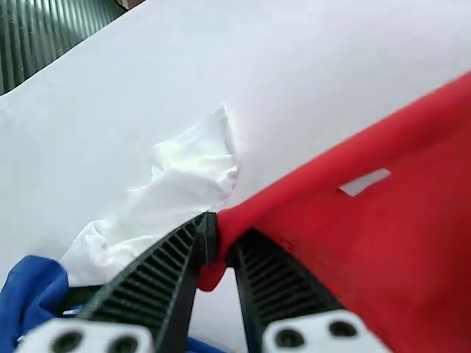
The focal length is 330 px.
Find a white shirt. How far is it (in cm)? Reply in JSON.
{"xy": [192, 177], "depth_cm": 32.4}
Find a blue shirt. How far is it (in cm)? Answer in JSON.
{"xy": [29, 295], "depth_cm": 31.5}
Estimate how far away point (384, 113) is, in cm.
29.2
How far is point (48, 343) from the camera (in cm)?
6.9
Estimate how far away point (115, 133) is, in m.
0.41
